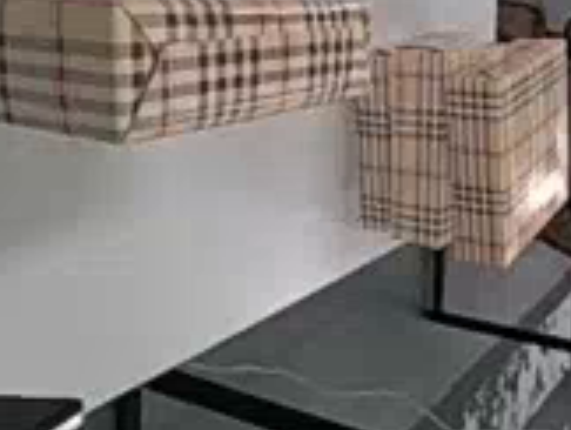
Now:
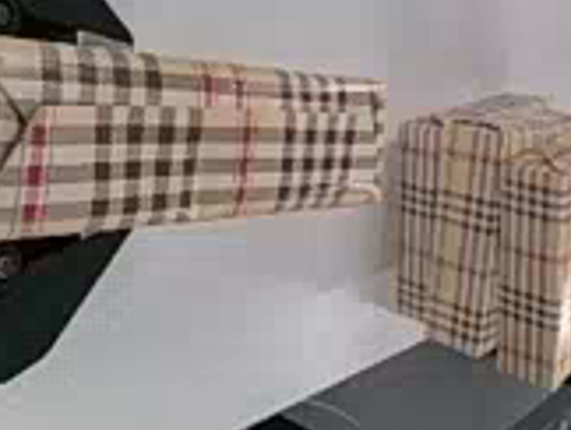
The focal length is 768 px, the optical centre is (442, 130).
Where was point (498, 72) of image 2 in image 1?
[425, 16]
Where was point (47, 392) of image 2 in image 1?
[93, 289]
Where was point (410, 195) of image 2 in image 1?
[366, 120]
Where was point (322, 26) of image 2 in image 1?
out of view
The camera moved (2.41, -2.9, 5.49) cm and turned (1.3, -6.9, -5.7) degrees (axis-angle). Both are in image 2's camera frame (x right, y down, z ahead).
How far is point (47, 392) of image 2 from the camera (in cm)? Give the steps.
Same point in image 1: (93, 289)
Lens distortion: small
With the camera's turn undone = (93, 289) rotated by (-1.3, 6.9, 5.7) degrees = (184, 270)
Shift in x = 184 - 47 = 137 px
Pixels from centre = 184 - 442 = -258 px
Depth = (focal length · move right - pixels from centre · move ahead) / shift = (768 · 2.41 - (-258) · 5.49) / 137 = (1850.88 - (-1416.42)) / 137 = 3267.3 / 137 = 23.8 cm
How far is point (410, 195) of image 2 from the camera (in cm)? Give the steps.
Same point in image 1: (366, 120)
Lens distortion: small
With the camera's turn undone = (366, 120) rotated by (-1.3, 6.9, 5.7) degrees = (459, 135)
Shift in y = 135 - 195 = -60 px
Pixels from centre = 135 - 130 = 5 px
Depth = (focal length · move down - pixels from centre · move ahead) / shift = (768 · (-2.9) - 5 · 5.49) / (-60) = (-2227.2 - 27.45) / (-60) = -2254.65 / (-60) = 37.6 cm
